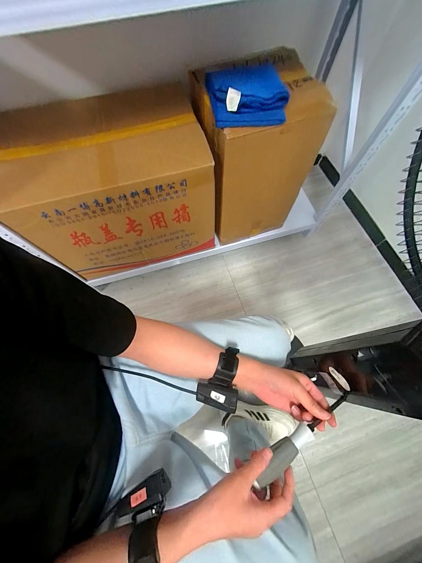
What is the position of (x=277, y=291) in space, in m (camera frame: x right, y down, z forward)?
(0.330, 0.049, 1.084)

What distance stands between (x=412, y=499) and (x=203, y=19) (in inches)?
59.50

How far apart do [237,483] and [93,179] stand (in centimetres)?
68.7

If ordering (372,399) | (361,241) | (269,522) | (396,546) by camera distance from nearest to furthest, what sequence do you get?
(269,522), (372,399), (396,546), (361,241)

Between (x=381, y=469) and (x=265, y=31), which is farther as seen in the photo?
(x=381, y=469)

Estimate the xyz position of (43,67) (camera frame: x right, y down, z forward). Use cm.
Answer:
(-49.6, -63.5, 65.0)

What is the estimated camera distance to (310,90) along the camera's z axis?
0.56 meters

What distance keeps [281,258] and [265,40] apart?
0.81m

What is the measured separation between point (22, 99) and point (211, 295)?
3.133 feet

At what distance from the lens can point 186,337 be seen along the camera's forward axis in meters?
0.39

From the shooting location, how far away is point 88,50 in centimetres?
62.6

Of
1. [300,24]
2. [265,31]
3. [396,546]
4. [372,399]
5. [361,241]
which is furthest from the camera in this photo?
[361,241]

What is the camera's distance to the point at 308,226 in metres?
1.07

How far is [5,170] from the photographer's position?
582mm

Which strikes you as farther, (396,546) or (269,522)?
(396,546)

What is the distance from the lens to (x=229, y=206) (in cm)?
80.7

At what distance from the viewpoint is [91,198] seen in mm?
575

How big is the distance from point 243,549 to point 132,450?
0.761 feet

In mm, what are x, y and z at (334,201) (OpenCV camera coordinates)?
(528, -345, 939)

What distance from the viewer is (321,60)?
773 mm

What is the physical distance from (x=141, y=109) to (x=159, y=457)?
3.141ft

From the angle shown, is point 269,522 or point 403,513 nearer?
point 269,522

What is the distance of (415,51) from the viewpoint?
2.772ft
